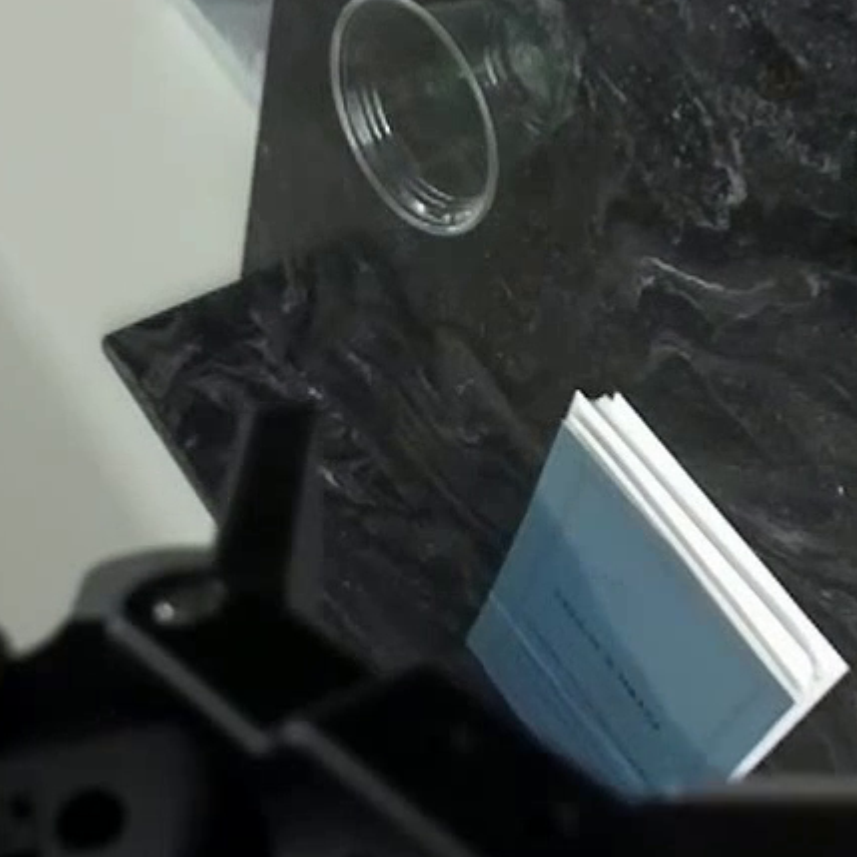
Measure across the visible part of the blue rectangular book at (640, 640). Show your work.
True size ≈ 16.1 cm
Endpoints: (530, 508), (748, 768)
Size in pixels = √((748 - 530)² + (768 - 508)²) = 339 px
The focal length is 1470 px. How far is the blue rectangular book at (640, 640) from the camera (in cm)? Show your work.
Distance = focal length · true size / size in pixels = 1470 · 16.1 / 339 = 69.8 cm
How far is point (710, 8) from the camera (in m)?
0.54
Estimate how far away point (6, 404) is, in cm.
92.0
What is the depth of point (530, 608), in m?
0.79
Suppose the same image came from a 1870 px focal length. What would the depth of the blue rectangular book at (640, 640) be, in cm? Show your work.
Distance = focal length · true size / size in pixels = 1870 · 16.1 / 339 = 88.8 cm
